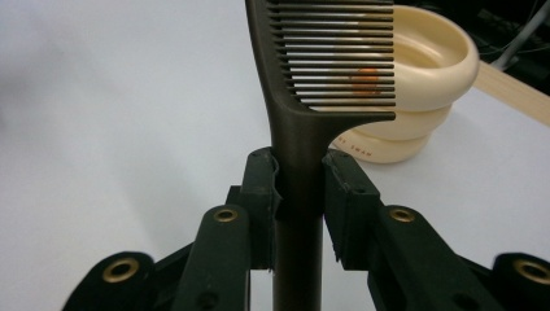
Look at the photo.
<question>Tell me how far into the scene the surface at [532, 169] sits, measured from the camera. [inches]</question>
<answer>10</answer>
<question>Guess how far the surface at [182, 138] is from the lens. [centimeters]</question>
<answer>26</answer>
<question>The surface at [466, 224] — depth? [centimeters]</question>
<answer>22</answer>
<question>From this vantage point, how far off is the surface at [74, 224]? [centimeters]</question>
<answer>21</answer>
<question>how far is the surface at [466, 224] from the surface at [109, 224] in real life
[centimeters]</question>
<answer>28</answer>
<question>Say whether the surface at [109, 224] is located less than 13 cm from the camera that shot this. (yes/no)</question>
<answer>No</answer>
